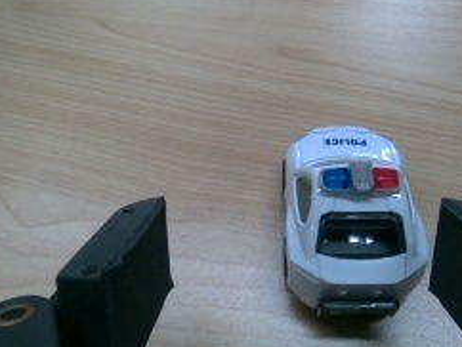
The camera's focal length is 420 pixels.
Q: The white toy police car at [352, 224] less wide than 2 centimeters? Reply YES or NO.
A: NO
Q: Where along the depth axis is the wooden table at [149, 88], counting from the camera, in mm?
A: ~182 millimeters
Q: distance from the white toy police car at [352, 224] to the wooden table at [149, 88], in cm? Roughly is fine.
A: ~12 centimeters
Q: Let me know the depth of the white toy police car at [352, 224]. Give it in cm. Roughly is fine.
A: ~11 centimeters
